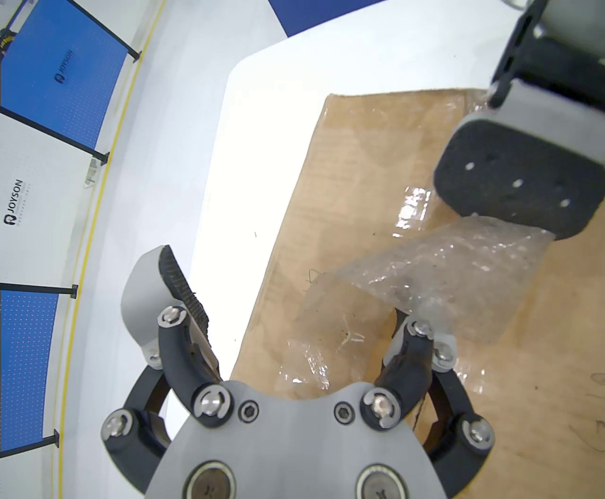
How far is the point at (182,307) located from the point at (513,92) in inches? Format: JSON
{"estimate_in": 5.4}

For the point at (513,92) and the point at (440,37), whose distance to the camera is larger? Format: JSON
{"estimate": "point at (440,37)"}

So how far is the point at (276,66) from the point at (425,299) in inches? Format: JSON
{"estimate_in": 21.4}

what is distance of the point at (94,35) to the camera
I need it in inches. Format: JSON
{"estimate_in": 87.6}

